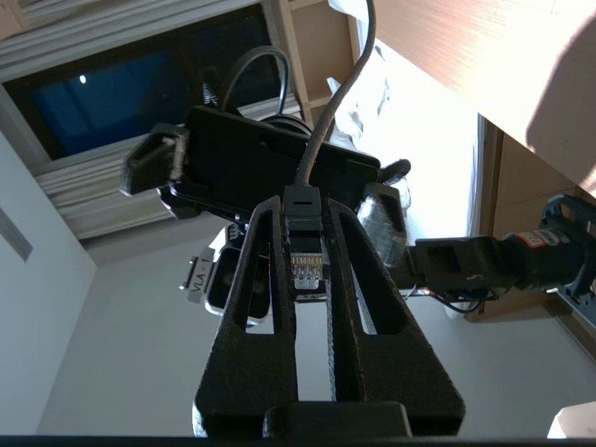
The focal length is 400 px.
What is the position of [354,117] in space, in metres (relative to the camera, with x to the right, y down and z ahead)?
(0.323, -0.613, 2.375)

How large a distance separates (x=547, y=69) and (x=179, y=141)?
1.518 ft

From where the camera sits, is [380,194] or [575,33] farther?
[575,33]

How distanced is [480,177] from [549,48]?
100.6 centimetres

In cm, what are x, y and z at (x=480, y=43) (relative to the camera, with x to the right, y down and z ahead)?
(26.6, -26.3, 61.0)

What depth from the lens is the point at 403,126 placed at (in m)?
1.961

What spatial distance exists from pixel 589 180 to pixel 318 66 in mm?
2163

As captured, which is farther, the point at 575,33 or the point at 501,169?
the point at 501,169

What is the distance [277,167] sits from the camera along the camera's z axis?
228mm

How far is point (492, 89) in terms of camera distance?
2.002 ft

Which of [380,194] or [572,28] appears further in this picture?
[572,28]

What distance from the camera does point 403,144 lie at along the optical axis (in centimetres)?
202.4

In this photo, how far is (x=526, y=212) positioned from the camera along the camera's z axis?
1.543 metres

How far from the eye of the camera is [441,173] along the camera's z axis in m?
1.670

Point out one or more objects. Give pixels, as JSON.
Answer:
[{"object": "connector", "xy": [305, 264]}]

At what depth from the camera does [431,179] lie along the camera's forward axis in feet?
5.873

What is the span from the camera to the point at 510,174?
143.4 centimetres

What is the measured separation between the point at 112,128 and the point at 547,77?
9.293 ft
